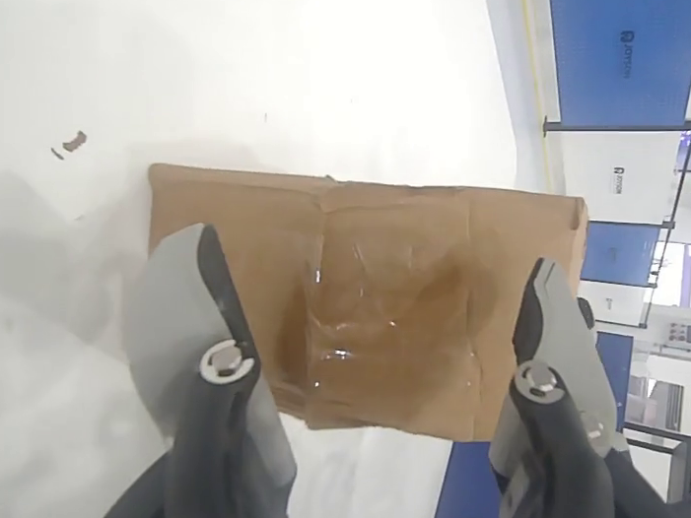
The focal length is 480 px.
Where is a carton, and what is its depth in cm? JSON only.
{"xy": [386, 211], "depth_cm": 14.7}
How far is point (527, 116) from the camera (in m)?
3.655
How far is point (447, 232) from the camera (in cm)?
14.6
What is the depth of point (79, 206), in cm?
15.0
